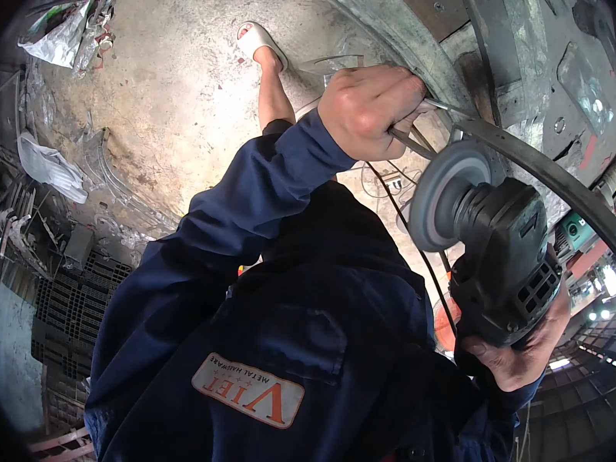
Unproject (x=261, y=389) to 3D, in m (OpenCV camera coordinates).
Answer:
(-0.034, 0.111, 0.138)

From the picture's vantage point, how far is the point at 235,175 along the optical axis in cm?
24.2

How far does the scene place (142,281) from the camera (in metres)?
0.188

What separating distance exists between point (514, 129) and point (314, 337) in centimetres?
26.3

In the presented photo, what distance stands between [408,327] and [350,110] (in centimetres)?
21.7

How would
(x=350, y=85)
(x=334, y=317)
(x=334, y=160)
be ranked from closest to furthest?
1. (x=350, y=85)
2. (x=334, y=317)
3. (x=334, y=160)

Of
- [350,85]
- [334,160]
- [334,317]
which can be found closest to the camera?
[350,85]

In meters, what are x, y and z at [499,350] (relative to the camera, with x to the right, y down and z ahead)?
(0.127, 0.081, 0.104)

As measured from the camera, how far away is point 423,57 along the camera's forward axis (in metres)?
0.113

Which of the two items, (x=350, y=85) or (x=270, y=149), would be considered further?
(x=270, y=149)

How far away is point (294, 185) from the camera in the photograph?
23.1cm

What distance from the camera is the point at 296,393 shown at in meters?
0.138

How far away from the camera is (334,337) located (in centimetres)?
17.0

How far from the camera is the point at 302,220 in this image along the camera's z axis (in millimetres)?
389

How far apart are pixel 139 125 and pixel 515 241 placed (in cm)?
145.1

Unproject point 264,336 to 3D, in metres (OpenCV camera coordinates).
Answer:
(-0.036, 0.085, 0.176)

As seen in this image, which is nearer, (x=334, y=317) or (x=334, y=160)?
(x=334, y=317)

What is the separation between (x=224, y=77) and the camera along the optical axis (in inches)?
33.83

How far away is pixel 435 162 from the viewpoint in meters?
0.116

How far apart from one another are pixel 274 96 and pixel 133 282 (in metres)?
0.692

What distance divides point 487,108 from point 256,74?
1024 mm

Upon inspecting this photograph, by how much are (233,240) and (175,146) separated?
1.182m
